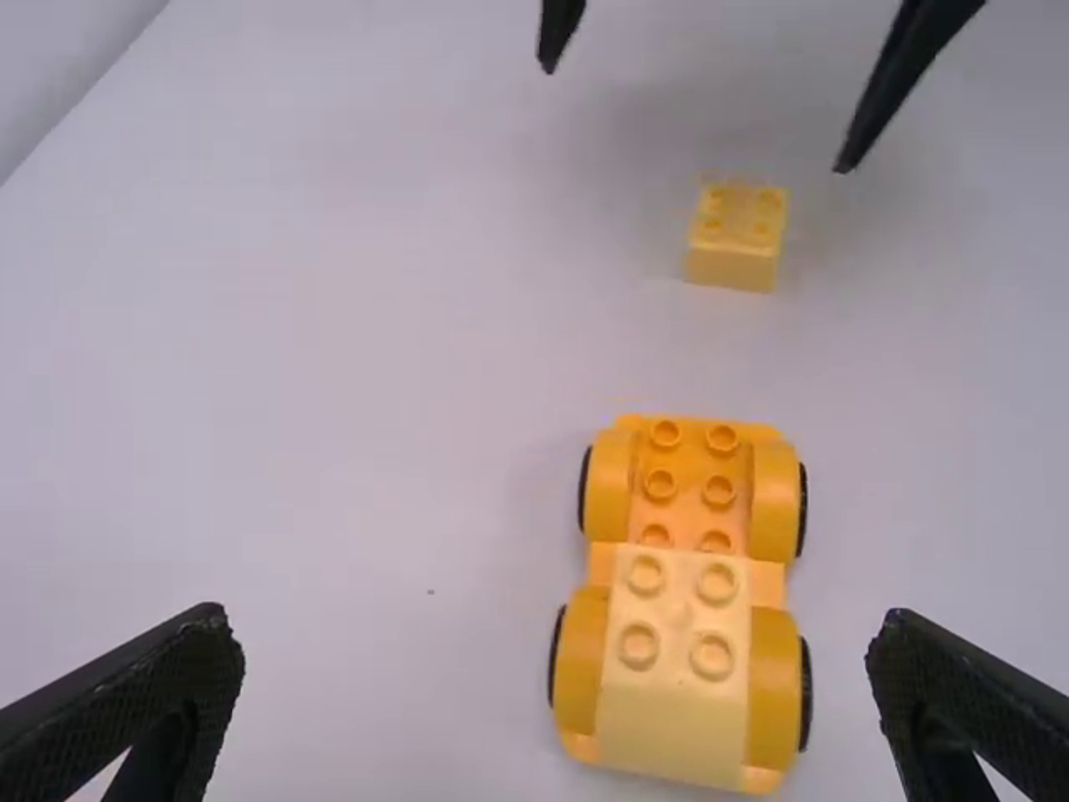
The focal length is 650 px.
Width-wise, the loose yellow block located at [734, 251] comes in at 3.2 cm.
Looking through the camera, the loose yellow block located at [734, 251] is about 22.8 cm away.
